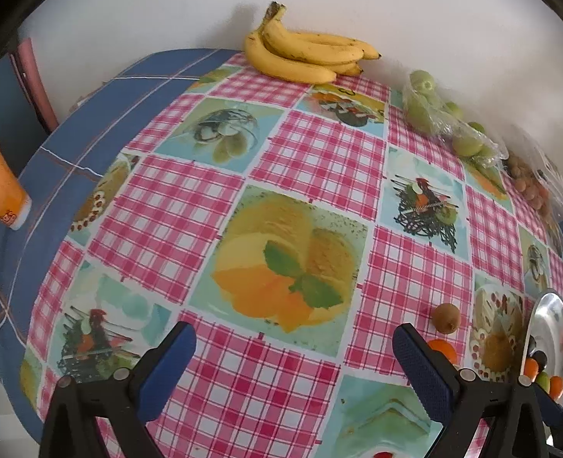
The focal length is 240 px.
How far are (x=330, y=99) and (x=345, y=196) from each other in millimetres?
180

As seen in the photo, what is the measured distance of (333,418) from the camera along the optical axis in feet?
0.406

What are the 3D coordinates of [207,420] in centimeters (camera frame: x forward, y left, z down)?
(11.8, 5.3, 12.9)

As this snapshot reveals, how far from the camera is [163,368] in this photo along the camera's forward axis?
0.229 feet

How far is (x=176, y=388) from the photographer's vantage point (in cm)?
12.7

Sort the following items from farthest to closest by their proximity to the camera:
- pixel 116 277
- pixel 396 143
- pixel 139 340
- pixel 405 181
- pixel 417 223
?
pixel 396 143 > pixel 405 181 > pixel 417 223 > pixel 116 277 > pixel 139 340

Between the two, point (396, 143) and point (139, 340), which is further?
point (396, 143)

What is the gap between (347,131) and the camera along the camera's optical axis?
26.1 centimetres

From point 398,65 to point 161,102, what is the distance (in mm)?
396

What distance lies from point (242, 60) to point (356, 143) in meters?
0.289

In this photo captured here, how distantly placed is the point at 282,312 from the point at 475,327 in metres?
0.193

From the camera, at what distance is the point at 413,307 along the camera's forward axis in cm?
16.7

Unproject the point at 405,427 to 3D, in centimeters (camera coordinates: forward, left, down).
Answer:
(11.7, -9.6, 15.2)

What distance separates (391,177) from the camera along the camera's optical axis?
0.233m

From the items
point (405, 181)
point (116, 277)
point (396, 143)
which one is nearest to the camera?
point (116, 277)

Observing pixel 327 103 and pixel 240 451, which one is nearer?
pixel 240 451

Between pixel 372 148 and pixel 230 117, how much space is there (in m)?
0.170

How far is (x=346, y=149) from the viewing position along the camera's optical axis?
9.66 inches

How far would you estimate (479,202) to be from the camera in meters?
0.234

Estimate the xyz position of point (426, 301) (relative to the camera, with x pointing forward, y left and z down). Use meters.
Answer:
(0.170, -0.126, 0.060)

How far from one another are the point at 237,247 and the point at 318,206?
78 millimetres

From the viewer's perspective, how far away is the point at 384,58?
0.312 metres
